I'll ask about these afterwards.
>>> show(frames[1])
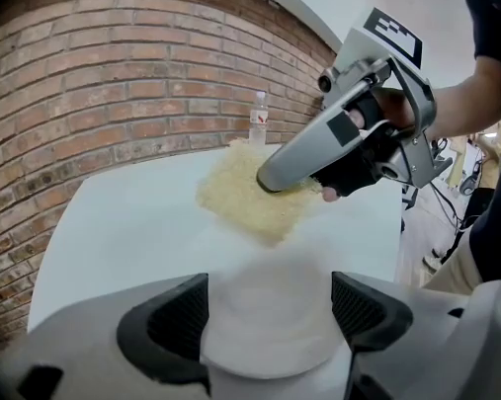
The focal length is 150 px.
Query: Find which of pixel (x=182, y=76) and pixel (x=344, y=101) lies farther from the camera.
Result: pixel (x=182, y=76)
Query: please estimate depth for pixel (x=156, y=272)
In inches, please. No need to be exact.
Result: 5 inches
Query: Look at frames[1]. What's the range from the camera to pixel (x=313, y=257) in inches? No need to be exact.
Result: 5 inches
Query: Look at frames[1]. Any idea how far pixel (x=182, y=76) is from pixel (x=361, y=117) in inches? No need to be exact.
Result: 21 inches
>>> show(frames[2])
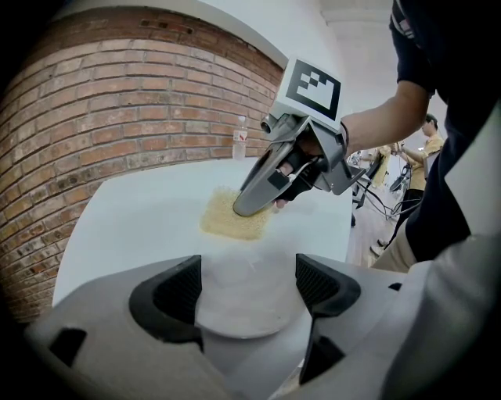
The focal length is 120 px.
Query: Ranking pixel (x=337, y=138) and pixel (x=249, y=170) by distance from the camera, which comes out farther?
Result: pixel (x=249, y=170)
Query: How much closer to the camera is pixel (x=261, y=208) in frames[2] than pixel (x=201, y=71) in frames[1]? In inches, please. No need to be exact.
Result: 10 inches
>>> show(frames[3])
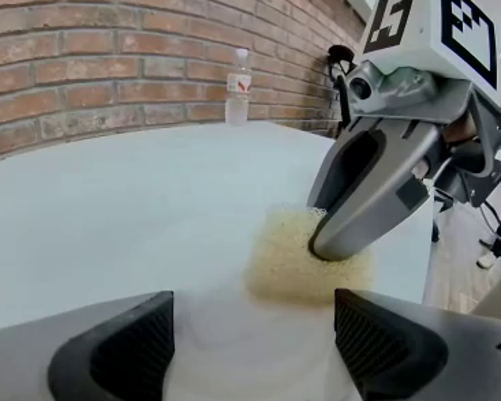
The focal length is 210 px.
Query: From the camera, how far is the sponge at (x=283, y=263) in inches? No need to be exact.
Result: 5 inches
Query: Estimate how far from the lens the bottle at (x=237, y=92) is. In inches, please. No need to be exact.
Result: 22 inches
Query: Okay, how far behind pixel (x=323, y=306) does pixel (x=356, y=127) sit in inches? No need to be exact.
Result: 1 inch
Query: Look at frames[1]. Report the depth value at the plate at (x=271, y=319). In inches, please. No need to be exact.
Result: 3 inches
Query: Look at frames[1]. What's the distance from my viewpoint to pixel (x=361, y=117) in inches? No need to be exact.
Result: 4 inches
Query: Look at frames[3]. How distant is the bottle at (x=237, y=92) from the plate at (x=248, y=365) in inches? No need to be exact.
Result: 24 inches
